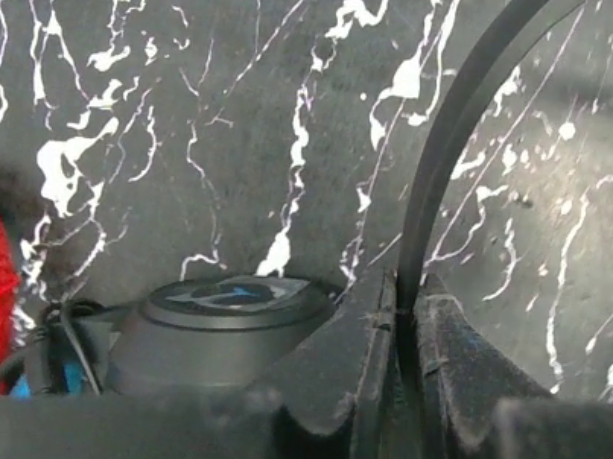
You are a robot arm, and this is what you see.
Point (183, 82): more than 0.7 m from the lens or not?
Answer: no
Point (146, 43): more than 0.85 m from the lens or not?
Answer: no
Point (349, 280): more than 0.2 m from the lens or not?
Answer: yes
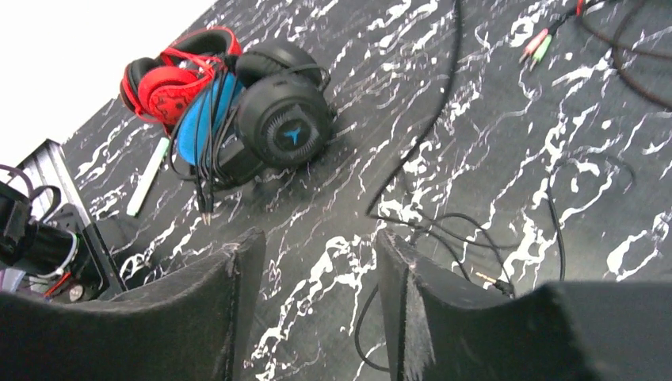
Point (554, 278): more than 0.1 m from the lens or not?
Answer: yes
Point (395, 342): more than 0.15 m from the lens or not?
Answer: no
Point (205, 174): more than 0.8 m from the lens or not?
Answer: no
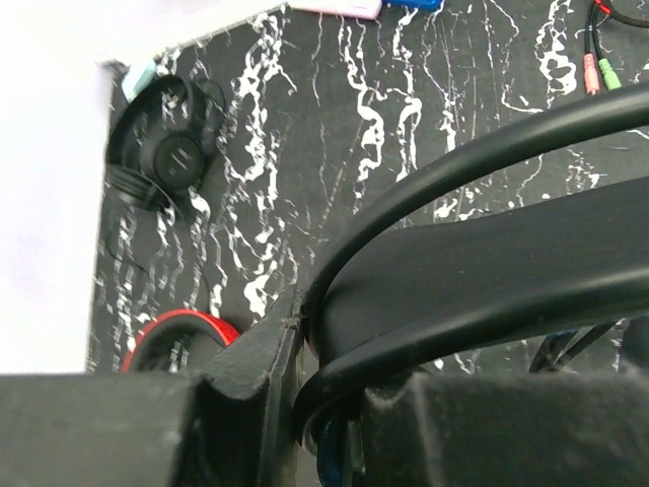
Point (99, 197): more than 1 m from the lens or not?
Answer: no
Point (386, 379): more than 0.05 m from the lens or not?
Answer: yes
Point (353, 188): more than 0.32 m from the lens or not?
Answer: yes
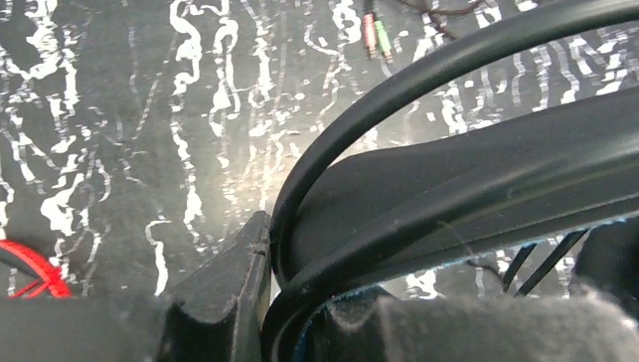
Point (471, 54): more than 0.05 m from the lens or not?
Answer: yes
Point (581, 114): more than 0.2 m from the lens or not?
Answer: no
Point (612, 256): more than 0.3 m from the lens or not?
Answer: no
